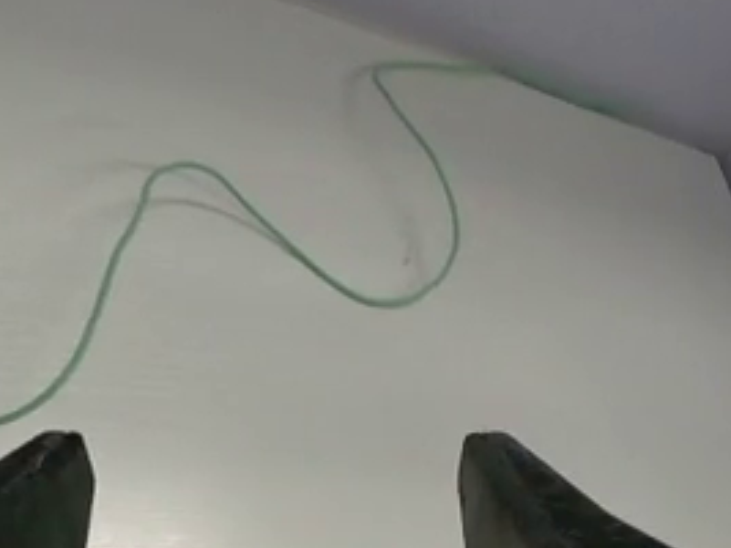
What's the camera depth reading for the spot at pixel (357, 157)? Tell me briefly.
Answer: Looks like 68.0 cm.
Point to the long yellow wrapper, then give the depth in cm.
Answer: This photo doesn't show any long yellow wrapper.
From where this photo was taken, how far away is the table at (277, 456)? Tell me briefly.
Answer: About 52.2 cm from the camera.
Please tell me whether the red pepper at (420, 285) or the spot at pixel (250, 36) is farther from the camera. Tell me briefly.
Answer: I'd need a view that shows the red pepper, and this one doesn't.
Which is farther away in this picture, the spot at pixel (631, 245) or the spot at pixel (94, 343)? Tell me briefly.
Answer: My answer is the spot at pixel (631, 245).
